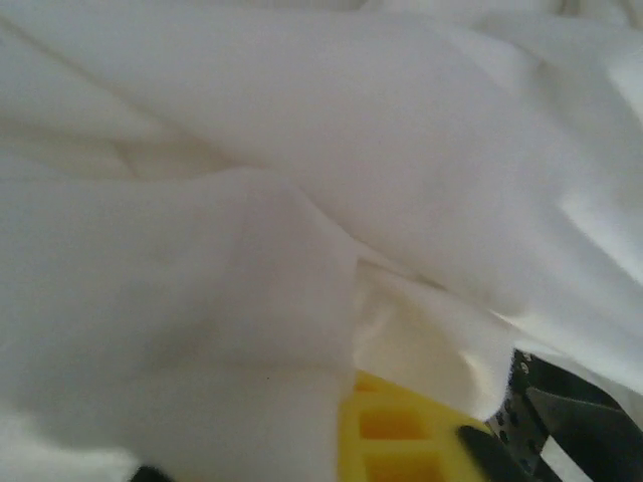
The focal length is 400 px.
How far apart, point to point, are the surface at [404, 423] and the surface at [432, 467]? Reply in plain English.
It's about 13 millimetres.
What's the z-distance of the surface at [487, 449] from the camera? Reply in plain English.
Somewhere near 58 millimetres.
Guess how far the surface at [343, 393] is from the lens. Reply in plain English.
It's roughly 76 millimetres from the lens.
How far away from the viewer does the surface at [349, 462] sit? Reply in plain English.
The surface at [349, 462] sits about 56 millimetres away.
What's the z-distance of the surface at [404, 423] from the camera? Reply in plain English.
Its depth is about 72 millimetres.
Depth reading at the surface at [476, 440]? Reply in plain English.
Close to 60 millimetres.
